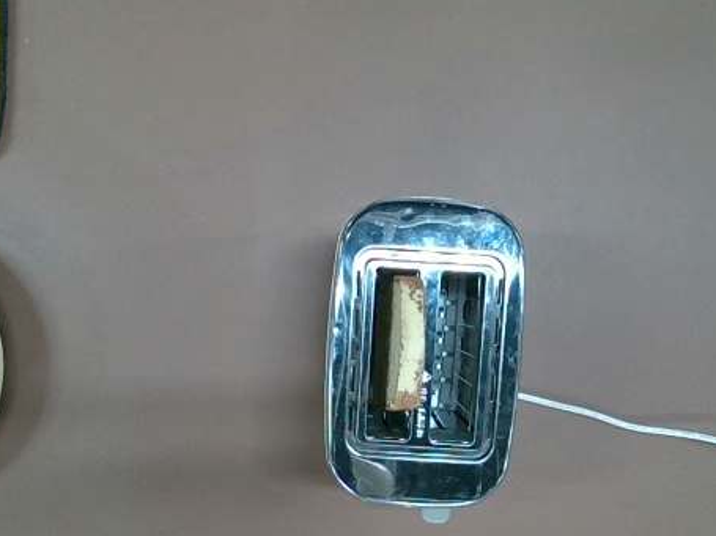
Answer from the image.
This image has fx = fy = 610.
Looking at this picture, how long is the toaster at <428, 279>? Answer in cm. Roughly 24.9 centimeters.
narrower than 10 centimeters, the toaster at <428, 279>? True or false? False.
